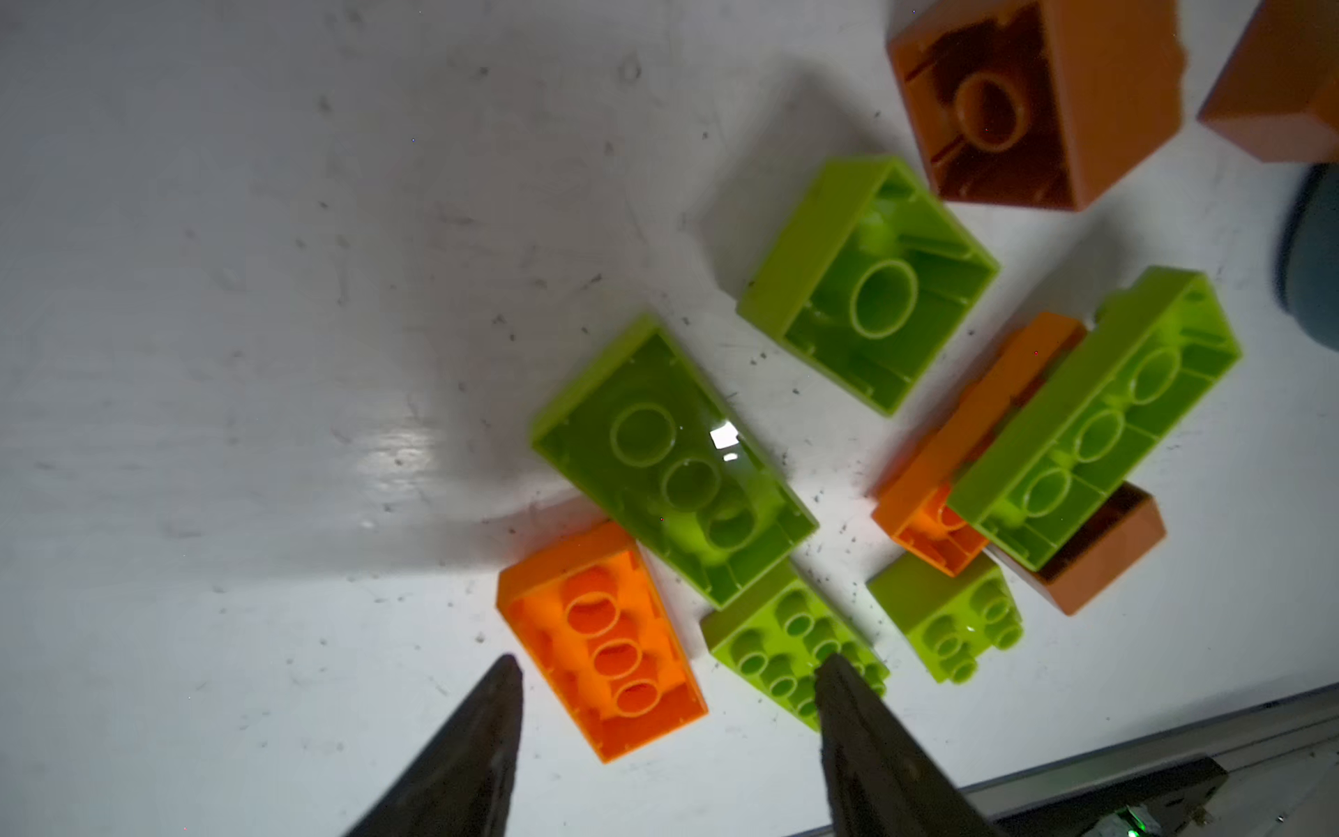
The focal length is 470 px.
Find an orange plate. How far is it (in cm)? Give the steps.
Position in the image: (602, 637)
Opposite edges: (541, 671), (665, 611)
Span in pixels = sqrt((665 - 541)^2 + (671 - 611)^2) = 138 px
Actual span: about 3.2 cm
Depth = focal length * actual span / span in pixels = 470 * 3.2 / 138 = 10.9 cm
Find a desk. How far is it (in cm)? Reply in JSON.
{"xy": [217, 290], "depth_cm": 7.7}
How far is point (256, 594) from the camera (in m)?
0.10
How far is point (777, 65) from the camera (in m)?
0.08
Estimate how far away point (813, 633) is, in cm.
13.3
